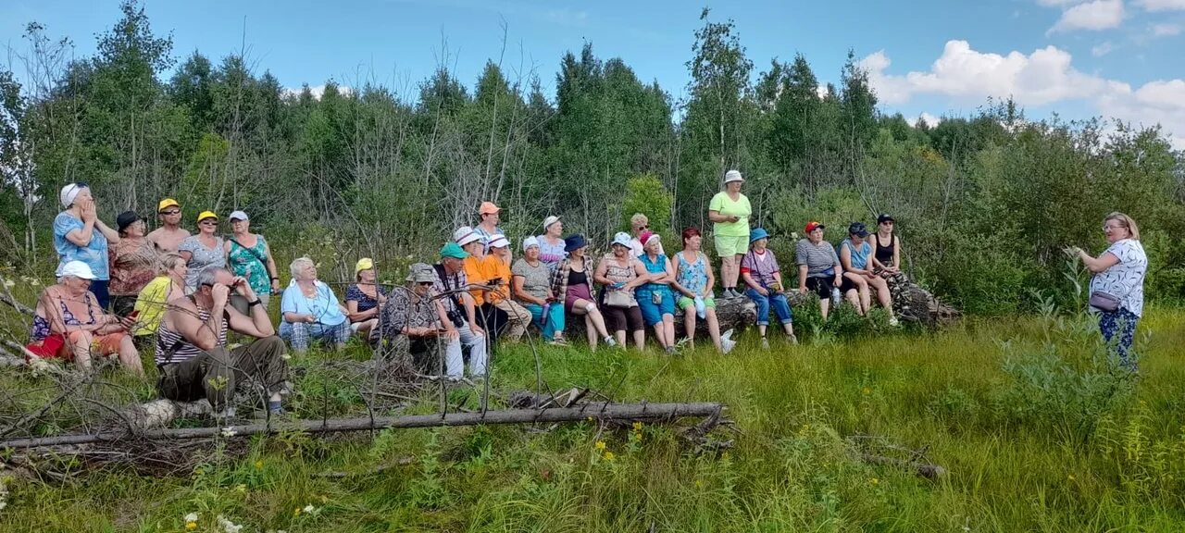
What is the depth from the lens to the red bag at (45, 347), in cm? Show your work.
Opposite edges: (28, 350), (64, 336)
True size across the view ≈ 27.9 cm
Size in the image = √((64 − 28)² + (350 − 336)²) = 39 px
Focal length ≈ 690 px
Distance = focal length × true size ÷ size in the image = 690 × 27.9 ÷ 39 = 493.6 cm
